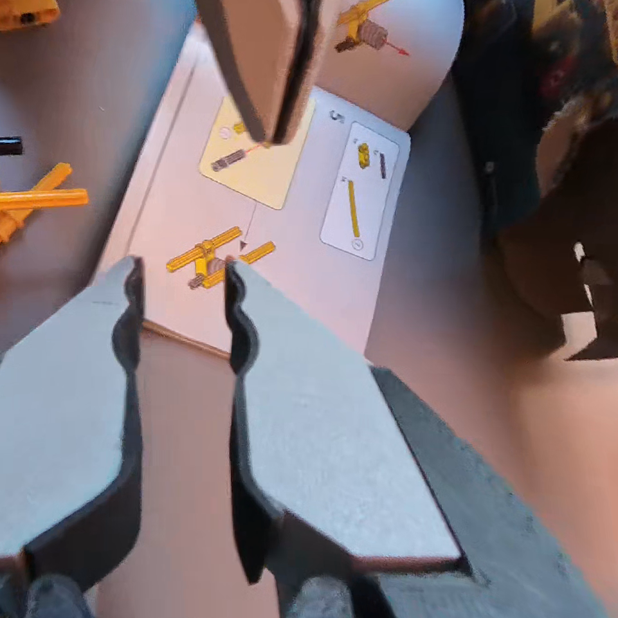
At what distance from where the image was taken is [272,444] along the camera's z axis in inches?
3.12

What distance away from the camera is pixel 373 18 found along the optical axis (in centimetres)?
20.9

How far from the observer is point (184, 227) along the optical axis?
0.177m

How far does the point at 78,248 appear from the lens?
157 millimetres

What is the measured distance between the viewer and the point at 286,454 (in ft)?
0.257

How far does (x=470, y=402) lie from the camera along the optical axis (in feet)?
0.741

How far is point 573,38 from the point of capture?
0.687ft

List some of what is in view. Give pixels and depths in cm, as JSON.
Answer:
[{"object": "instruction booklet", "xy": [265, 202], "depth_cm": 19.4}]
